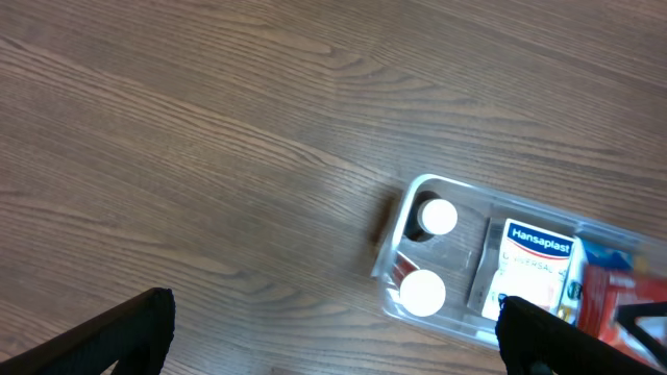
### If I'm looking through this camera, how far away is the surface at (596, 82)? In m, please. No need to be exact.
0.41 metres

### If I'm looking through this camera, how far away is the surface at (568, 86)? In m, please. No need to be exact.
0.41 metres

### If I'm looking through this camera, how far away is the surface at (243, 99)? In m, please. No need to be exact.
0.40 metres

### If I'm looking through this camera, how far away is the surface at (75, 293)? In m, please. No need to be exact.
0.38 metres

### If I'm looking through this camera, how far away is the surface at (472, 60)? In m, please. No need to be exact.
0.41 metres

